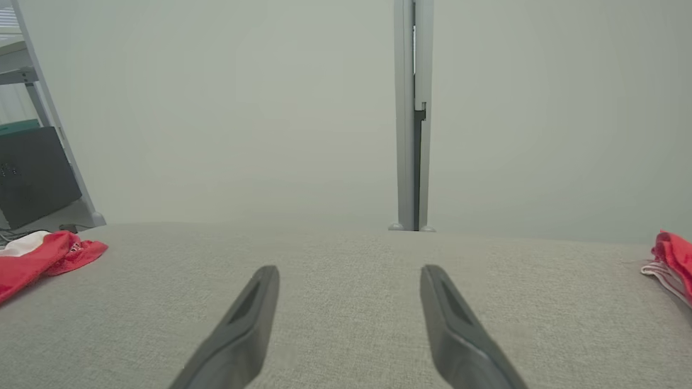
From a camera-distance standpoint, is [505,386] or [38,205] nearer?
[505,386]

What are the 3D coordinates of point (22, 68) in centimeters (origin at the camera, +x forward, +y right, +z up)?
(116.8, -106.6, 41.7)

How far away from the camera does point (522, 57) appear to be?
0.625 metres

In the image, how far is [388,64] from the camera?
0.706m

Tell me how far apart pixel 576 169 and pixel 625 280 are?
390 mm

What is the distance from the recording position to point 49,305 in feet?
1.132

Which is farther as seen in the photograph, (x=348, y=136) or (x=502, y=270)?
(x=348, y=136)

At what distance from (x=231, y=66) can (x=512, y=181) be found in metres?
0.635

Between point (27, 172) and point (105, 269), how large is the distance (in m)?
2.026

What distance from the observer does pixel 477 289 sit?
0.309 meters

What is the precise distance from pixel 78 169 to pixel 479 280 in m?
1.180

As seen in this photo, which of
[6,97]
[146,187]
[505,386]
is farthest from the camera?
[6,97]

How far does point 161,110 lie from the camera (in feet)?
2.922

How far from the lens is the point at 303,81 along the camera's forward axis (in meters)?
0.764

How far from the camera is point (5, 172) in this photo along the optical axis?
172.6cm

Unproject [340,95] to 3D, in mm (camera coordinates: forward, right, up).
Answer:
(750, -12, 200)

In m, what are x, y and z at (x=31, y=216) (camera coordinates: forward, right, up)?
(1.855, -1.719, -0.114)

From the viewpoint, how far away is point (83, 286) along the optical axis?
0.375 metres

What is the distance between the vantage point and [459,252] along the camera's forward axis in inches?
15.43

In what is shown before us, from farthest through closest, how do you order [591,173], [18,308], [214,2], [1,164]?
1. [1,164]
2. [214,2]
3. [591,173]
4. [18,308]

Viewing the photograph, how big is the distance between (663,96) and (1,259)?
0.961 metres

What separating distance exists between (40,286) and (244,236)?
240mm

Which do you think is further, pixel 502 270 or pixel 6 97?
pixel 6 97
